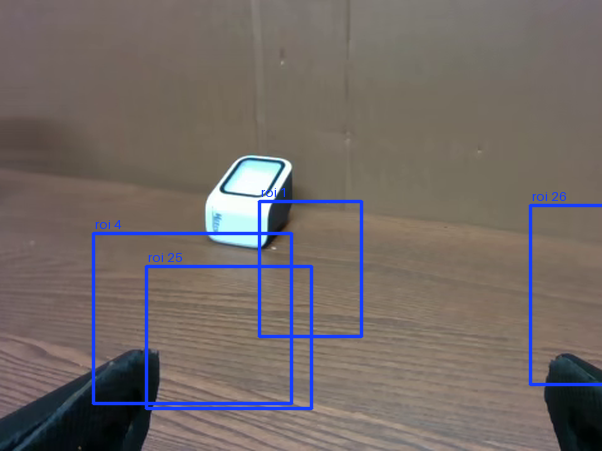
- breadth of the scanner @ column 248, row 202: 108mm.
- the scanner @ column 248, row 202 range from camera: 518mm.
